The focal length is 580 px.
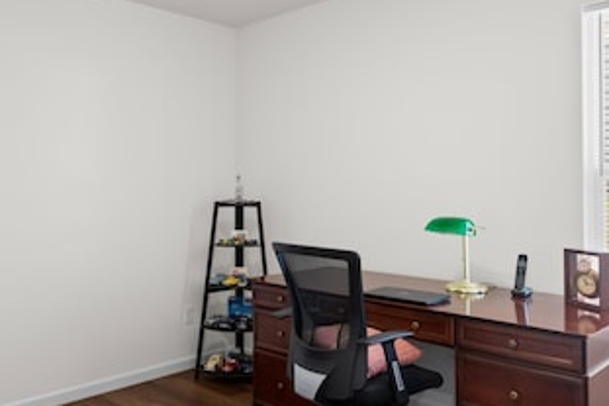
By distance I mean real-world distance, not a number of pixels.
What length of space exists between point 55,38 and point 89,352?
6.35 ft

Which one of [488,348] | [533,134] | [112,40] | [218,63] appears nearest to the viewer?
[488,348]

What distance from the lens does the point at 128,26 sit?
3650 millimetres

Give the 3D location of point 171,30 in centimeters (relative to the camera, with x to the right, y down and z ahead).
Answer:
(-94, -120, 391)

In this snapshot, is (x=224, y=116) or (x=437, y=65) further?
(x=224, y=116)

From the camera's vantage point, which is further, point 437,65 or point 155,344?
point 155,344

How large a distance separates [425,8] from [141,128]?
6.22 ft

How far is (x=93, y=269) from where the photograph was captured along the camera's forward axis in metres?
3.50

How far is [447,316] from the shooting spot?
2.47 meters

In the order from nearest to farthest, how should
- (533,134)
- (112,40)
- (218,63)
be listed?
(533,134) < (112,40) < (218,63)

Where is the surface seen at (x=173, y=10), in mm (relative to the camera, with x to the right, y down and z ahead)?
(-916, -1320, 3873)

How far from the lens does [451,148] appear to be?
322 cm

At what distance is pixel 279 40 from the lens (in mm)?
4058

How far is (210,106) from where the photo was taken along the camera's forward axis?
4.19m

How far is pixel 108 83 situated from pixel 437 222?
2195 millimetres

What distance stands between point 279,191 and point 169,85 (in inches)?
41.9

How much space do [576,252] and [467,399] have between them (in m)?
0.77

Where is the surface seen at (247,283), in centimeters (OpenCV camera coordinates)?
(-41, 55, 394)

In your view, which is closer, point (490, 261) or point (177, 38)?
point (490, 261)

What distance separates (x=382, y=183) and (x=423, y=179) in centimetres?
27

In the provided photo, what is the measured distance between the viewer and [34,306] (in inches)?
126

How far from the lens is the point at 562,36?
2.85 meters

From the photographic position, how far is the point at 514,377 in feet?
7.51
